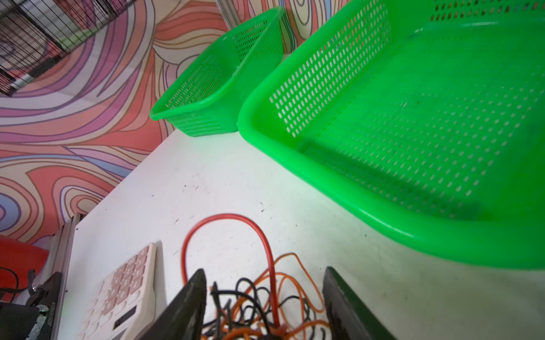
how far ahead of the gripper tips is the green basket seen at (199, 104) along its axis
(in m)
0.278 m
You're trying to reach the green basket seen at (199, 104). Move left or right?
Left
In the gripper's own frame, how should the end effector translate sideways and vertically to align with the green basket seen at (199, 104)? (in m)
0.113 m left / 0.035 m up
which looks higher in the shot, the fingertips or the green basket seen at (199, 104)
The green basket seen at (199, 104)
